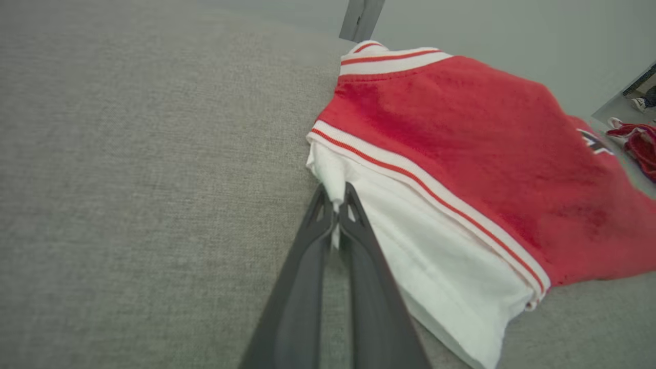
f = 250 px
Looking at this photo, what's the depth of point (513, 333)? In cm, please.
About 12.3 centimetres
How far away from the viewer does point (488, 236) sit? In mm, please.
About 141 millimetres
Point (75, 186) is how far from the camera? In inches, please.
About 4.1 inches
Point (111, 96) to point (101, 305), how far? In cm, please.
About 11.7 centimetres
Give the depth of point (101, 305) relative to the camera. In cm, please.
About 8.4 centimetres
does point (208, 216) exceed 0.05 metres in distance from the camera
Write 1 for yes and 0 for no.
1
